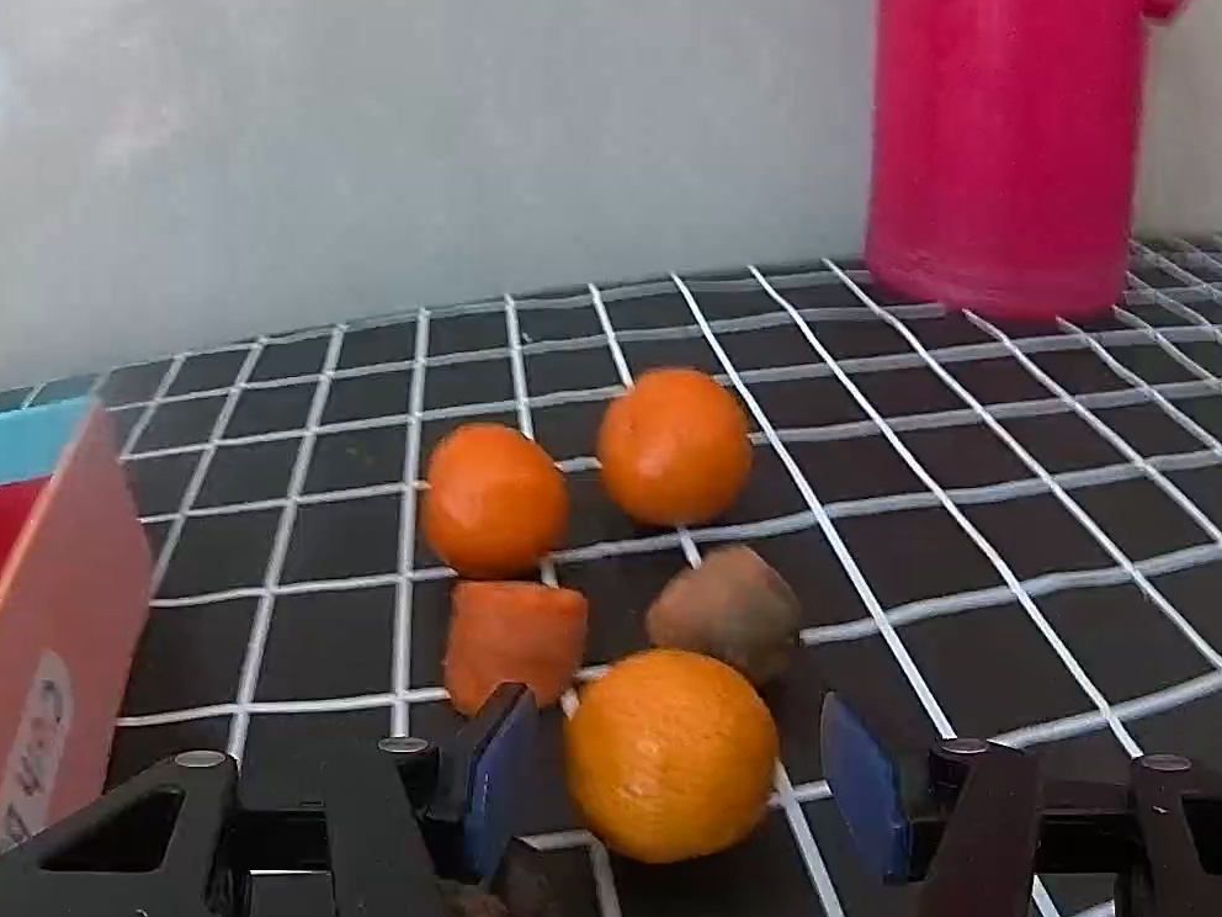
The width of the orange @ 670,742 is 36 mm.
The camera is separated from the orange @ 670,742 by 146 mm.
